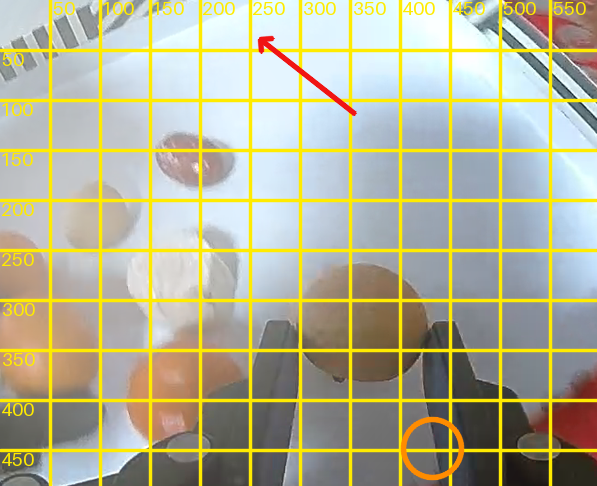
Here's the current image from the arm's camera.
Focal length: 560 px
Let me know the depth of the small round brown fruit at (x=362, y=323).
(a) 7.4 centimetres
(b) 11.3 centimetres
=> (b)
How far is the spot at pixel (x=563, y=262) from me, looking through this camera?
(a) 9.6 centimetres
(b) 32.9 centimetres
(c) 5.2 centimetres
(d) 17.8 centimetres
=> (d)
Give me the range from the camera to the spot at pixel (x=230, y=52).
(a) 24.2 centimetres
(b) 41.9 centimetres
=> (a)
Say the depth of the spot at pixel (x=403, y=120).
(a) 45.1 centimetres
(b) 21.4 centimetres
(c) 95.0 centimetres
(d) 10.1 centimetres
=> (b)
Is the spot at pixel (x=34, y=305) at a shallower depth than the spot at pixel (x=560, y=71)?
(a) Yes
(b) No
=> (a)
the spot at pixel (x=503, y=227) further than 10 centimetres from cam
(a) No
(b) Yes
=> (b)
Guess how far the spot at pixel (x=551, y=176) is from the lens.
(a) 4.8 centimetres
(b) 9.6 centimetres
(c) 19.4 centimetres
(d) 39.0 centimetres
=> (c)
